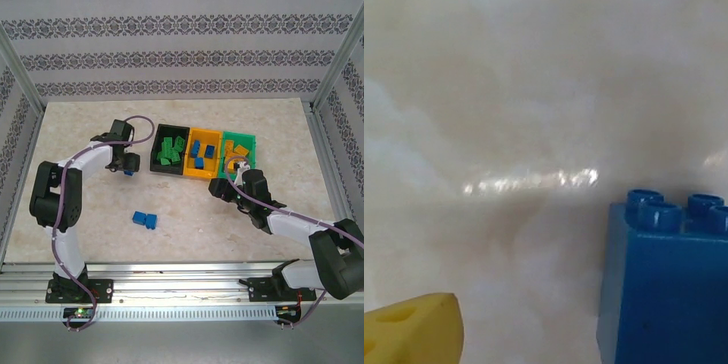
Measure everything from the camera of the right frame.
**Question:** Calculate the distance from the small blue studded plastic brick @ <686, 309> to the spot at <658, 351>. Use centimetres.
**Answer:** 1.1 centimetres.

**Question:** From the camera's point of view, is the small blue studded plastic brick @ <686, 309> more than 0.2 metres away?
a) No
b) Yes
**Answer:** a) No

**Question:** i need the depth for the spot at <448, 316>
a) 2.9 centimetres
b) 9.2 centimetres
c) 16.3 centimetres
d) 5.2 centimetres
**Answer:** b) 9.2 centimetres

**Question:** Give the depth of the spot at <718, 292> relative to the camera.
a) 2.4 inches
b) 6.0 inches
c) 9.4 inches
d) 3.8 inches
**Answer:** d) 3.8 inches

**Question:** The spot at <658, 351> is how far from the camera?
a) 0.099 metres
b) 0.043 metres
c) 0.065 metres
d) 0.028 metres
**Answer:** a) 0.099 metres

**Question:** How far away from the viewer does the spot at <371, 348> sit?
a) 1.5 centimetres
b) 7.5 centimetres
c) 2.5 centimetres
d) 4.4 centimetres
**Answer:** b) 7.5 centimetres

